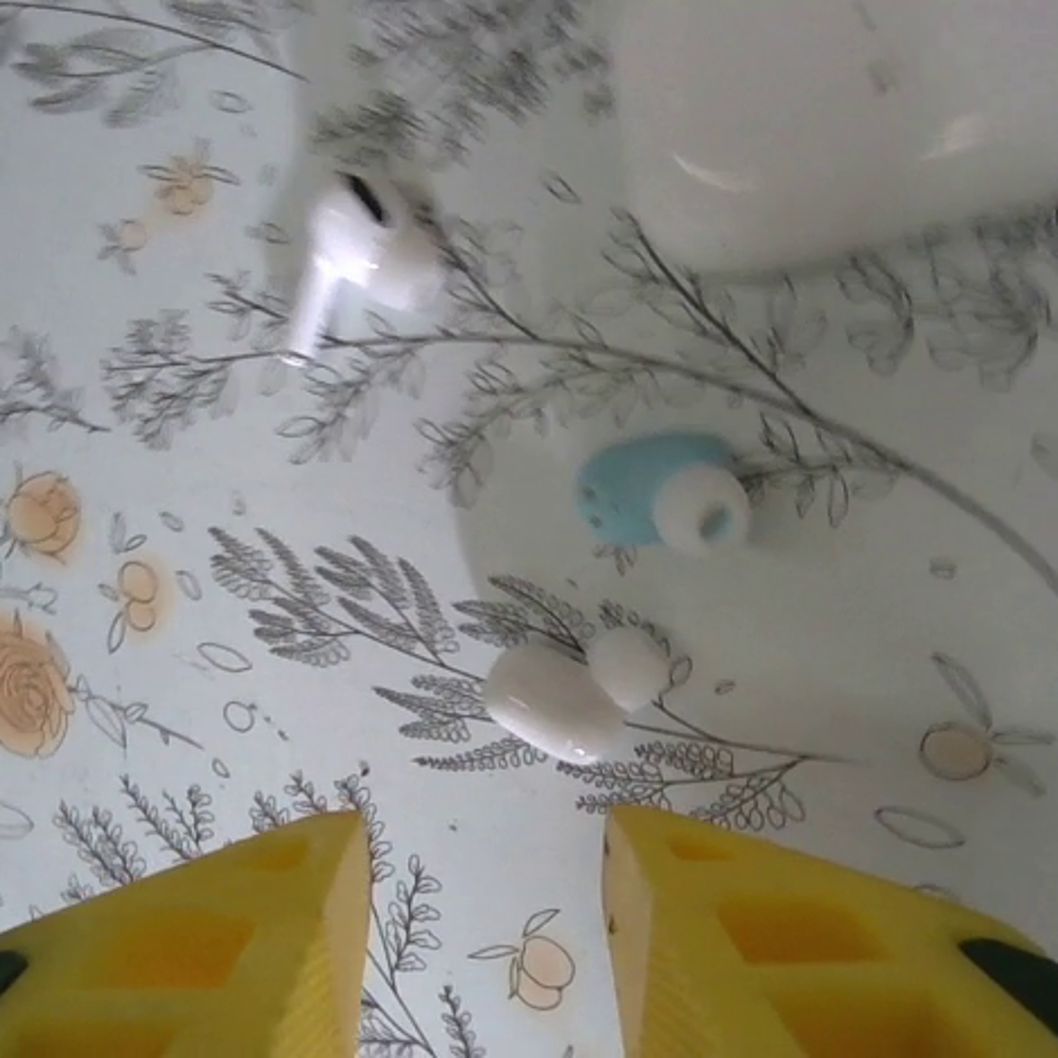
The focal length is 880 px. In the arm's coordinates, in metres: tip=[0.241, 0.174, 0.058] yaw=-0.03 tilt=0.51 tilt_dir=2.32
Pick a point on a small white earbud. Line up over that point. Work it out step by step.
Small white earbud: at (571, 693)
Where the gripper would land: (578, 740)
Gap right in the picture ≈ -0.001 m
Gap up in the picture ≈ 0.006 m
Picture right, in the arm's axes = (cos(yaw), sin(yaw)) = (cos(-0.03), sin(-0.03)) = (1.000, -0.030)
Picture up, in the arm's axes = (-sin(yaw), cos(yaw)) = (0.030, 1.000)
Move = gap right · picture right + gap up · picture up = -0.001 · (1.000, -0.030) + 0.006 · (0.030, 1.000) = (-0.001, 0.006) m
New position = tip + move = (0.241, 0.174) + (-0.001, 0.006) = (0.240, 0.180) m
Distance to move = √((-0.001)² + 0.006²) = 0.006 m
Lined up to begin with (within 0.02 m)? 0.006 < 0.02, so yes
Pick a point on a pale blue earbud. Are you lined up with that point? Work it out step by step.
Pale blue earbud: at (662, 492)
Where the gripper would land: (578, 740)
Gap right in the picture ≈ 0.013 m
Gap up in the picture ≈ 0.035 m
Picture right, in the arm's axes = (cos(yaw), sin(yaw)) = (cos(-0.03), sin(-0.03)) = (1.000, -0.030)
Picture up, in the arm's axes = (-sin(yaw), cos(yaw)) = (0.030, 1.000)
Move = gap right · picture right + gap up · picture up = 0.013 · (1.000, -0.030) + 0.035 · (0.030, 1.000) = (0.014, 0.035) m
New position = tip + move = (0.241, 0.174) + (0.014, 0.035) = (0.255, 0.209) m
Distance to move = √(0.014² + 0.035²) = 0.038 m
Lined up (within 0.02 m)? 0.038 ≥ 0.02, so no
